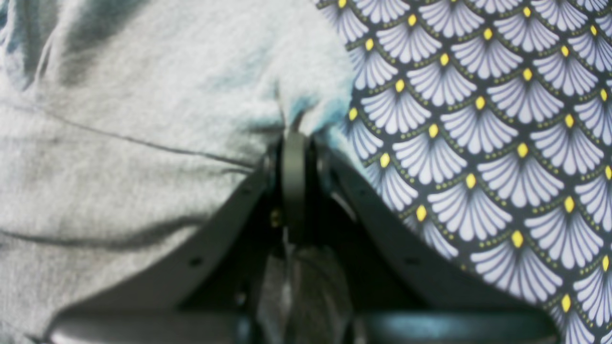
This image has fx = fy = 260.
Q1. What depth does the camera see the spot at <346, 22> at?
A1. That's 0.130 meters.

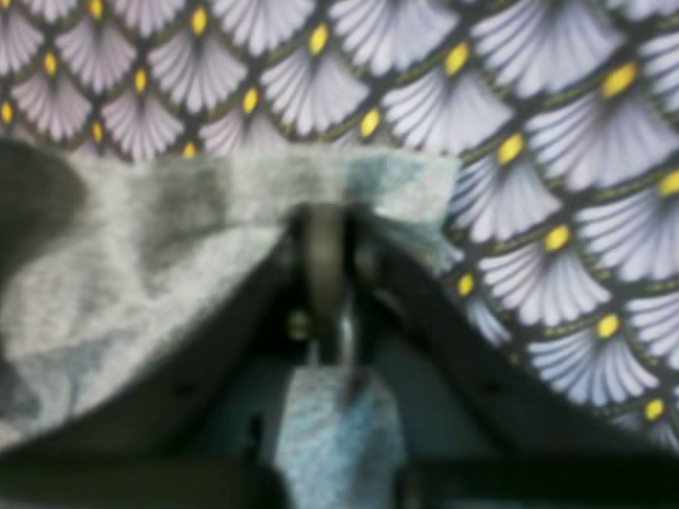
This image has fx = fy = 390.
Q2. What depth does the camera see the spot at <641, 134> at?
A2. That's 0.092 meters.

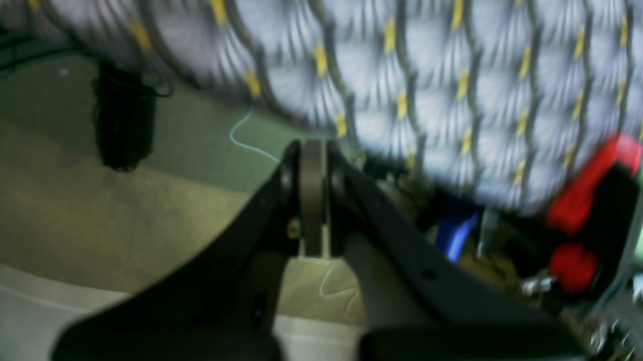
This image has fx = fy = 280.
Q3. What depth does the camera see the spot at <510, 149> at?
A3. That's 0.137 meters.

